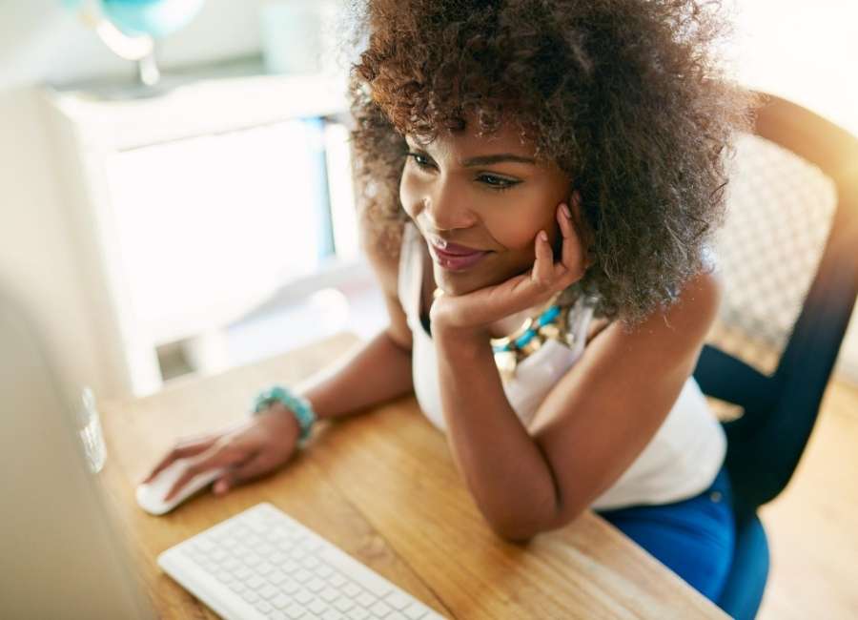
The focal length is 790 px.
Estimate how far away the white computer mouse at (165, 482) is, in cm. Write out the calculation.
Endpoints: (147, 512), (215, 470)
True size: about 9.6 cm
Size in the image = sqrt((215 - 147)^2 + (512 - 470)^2) = 80 px
Depth = focal length * true size / size in the image = 790 * 9.6 / 80 = 94.8 cm
